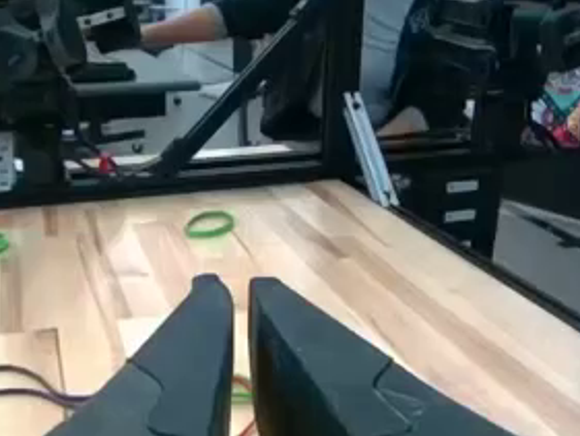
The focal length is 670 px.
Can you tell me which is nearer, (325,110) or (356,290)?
(356,290)

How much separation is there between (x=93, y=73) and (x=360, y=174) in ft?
1.718

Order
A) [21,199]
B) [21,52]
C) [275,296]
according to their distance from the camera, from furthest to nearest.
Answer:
[21,199] > [21,52] > [275,296]

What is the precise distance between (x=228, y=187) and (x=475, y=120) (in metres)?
0.365

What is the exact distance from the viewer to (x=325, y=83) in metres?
0.809

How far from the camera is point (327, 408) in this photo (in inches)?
2.67

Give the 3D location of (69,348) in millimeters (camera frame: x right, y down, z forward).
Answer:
(-153, 90, 450)

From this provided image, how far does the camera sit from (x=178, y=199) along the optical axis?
75.0cm

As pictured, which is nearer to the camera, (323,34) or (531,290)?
(531,290)

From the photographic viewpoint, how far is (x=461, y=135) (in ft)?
3.187

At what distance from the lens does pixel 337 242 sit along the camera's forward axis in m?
0.655

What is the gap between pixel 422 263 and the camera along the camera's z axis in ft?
2.025

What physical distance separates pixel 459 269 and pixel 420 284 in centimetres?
5.1

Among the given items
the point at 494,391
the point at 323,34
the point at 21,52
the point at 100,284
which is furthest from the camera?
the point at 323,34

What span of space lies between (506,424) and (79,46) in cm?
42.1

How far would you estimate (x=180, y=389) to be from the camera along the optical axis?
2.67 inches

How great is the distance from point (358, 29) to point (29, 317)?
1.652ft

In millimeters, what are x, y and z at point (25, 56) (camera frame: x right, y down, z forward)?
(-209, -128, 499)

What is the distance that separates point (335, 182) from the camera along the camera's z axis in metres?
0.833

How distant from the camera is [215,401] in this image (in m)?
0.067

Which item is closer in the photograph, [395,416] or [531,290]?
[395,416]

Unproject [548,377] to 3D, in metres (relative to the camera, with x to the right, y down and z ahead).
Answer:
(0.160, 0.100, 0.459)

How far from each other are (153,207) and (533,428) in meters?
0.439
